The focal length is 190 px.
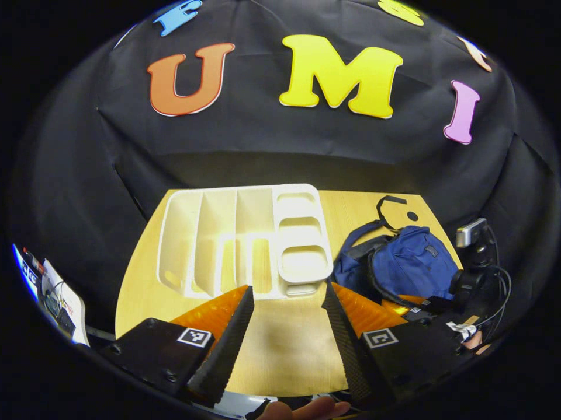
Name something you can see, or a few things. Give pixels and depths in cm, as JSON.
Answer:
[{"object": "table", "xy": [280, 343], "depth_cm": 30.0}]

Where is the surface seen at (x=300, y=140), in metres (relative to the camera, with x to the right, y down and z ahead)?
(0.059, -0.241, 0.523)

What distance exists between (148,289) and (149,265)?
0.080 meters

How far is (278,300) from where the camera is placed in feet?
1.266

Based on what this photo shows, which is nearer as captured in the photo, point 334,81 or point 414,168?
point 334,81

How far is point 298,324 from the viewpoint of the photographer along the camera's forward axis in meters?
0.339

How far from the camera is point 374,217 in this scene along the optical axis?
0.591m

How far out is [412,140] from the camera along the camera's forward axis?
48.0 cm

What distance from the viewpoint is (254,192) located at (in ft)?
1.353

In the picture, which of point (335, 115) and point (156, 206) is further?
point (156, 206)

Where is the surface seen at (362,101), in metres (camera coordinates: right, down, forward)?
(0.227, -0.355, 0.404)

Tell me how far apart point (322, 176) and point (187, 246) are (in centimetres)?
50.3

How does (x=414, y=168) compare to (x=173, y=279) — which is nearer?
(x=173, y=279)

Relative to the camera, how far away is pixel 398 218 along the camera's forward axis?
58.7 centimetres

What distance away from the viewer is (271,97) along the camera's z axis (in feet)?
1.383

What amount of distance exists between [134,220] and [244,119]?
2.425 feet

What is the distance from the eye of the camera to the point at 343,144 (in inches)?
20.79

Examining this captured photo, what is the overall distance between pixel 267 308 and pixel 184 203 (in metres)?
0.343
